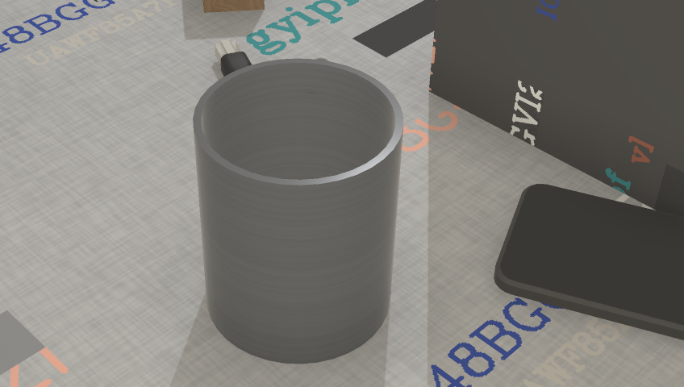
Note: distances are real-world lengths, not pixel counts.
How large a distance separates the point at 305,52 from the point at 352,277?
22.3cm

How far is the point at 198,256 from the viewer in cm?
49.2

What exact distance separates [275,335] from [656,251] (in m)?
0.17

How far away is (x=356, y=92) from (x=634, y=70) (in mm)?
133

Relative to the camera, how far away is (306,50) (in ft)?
2.03

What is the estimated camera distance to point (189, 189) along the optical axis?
1.725 ft

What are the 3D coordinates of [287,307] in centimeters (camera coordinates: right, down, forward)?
(-2.1, 4.3, 42.6)

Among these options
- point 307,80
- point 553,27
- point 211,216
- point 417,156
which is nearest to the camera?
point 211,216

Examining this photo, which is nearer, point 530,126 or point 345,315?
point 345,315

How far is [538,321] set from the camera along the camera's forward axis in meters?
0.47

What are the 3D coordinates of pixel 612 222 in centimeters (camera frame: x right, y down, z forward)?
(12.1, 1.3, 50.3)

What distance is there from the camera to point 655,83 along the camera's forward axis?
488 mm

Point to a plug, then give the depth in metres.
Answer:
(231,56), 0.588 metres

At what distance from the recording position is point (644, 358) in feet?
1.49

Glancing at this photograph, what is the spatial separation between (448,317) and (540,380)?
1.87 inches

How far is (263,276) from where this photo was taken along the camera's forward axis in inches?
16.43

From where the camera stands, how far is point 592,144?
0.53m

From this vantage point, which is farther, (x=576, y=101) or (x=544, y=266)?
(x=576, y=101)
